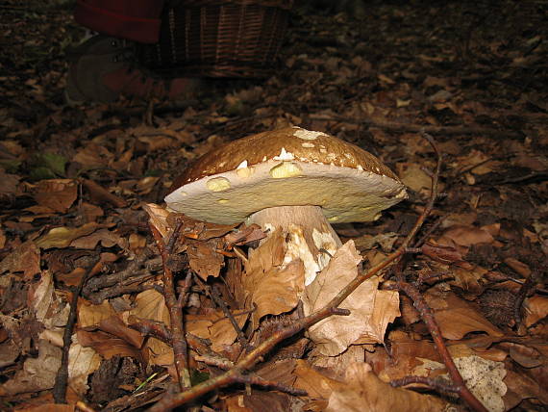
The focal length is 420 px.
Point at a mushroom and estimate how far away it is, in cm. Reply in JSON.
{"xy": [288, 189], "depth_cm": 29.1}
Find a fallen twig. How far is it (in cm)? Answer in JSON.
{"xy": [173, 307], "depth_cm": 25.1}
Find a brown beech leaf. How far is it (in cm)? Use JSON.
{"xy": [358, 302], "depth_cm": 25.9}
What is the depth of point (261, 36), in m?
0.793
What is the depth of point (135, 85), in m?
0.844
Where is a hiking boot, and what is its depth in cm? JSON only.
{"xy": [116, 74], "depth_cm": 84.3}
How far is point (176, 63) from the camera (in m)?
0.790
